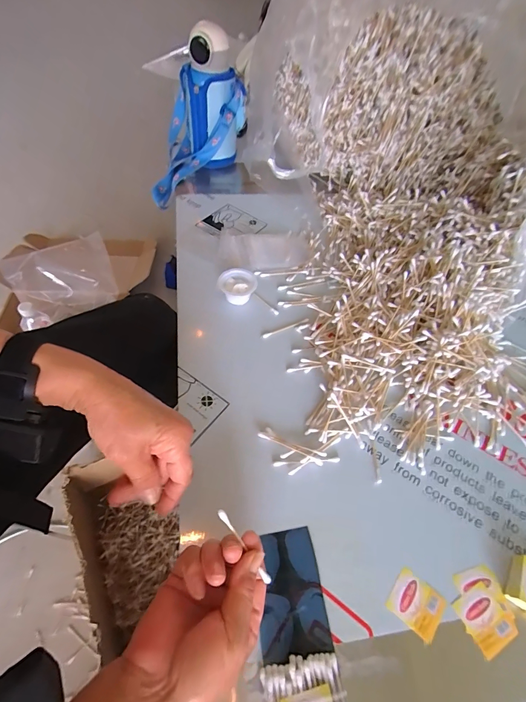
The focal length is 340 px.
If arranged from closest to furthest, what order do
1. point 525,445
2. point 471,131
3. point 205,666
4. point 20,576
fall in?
point 205,666
point 525,445
point 471,131
point 20,576

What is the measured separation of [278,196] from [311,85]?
0.186 m

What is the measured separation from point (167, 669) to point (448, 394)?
378 millimetres

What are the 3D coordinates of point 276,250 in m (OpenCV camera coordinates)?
(0.022, -0.165, 0.558)

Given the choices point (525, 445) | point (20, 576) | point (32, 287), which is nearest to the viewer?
point (525, 445)

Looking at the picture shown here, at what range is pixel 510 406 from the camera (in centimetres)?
42.5

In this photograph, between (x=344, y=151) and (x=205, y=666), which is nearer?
(x=205, y=666)

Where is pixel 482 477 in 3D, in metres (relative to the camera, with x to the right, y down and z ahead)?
(0.243, 0.139, 0.375)

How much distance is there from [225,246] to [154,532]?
559 millimetres

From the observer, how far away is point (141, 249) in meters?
1.195

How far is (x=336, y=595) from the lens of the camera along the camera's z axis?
305mm

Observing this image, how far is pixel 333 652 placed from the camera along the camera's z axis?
0.280 metres

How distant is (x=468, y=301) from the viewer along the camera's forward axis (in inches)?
16.56

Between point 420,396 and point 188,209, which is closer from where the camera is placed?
point 420,396

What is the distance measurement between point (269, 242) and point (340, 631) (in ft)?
1.669

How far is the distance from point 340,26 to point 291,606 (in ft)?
2.470

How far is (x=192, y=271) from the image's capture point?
528 mm

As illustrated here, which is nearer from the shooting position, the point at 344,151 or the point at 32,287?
the point at 344,151

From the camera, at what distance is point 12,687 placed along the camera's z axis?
178 millimetres

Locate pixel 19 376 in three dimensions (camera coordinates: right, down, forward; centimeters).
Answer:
(-18.1, 1.9, 25.3)

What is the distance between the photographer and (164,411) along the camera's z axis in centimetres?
28.2

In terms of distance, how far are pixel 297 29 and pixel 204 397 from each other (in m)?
0.574

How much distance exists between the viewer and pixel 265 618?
29.2 cm
